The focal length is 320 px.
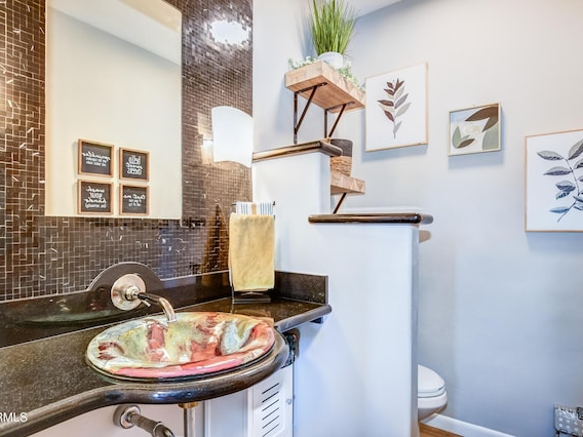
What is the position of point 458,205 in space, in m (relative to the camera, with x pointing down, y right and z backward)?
(-0.08, 1.03, -2.04)

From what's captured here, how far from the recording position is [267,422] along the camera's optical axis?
123 cm

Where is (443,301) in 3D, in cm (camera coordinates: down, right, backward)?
(52, 95, -206)

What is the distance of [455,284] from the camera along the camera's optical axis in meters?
2.02

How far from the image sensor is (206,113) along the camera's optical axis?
138 centimetres

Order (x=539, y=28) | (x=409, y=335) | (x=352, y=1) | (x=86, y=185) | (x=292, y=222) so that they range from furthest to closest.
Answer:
(x=352, y=1), (x=539, y=28), (x=292, y=222), (x=409, y=335), (x=86, y=185)

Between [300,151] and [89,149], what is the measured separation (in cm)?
82

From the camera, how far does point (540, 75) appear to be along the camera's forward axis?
181 centimetres

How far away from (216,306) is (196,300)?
89 mm

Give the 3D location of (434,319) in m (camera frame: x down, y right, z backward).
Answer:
(0.64, 0.91, -2.08)

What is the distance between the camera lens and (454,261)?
6.66 feet

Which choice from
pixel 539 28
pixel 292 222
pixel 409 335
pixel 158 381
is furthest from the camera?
pixel 539 28

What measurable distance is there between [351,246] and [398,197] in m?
1.05

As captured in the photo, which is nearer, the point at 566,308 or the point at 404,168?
the point at 566,308

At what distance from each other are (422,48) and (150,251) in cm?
209

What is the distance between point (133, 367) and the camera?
26.6 inches

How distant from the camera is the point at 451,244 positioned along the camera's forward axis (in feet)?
6.72

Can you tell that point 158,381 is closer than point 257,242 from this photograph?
Yes

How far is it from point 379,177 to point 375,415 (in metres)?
1.51

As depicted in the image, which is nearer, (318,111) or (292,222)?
(292,222)

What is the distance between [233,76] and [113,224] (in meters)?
0.88

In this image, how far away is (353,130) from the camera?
7.93 feet

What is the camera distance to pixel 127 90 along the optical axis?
1121 millimetres
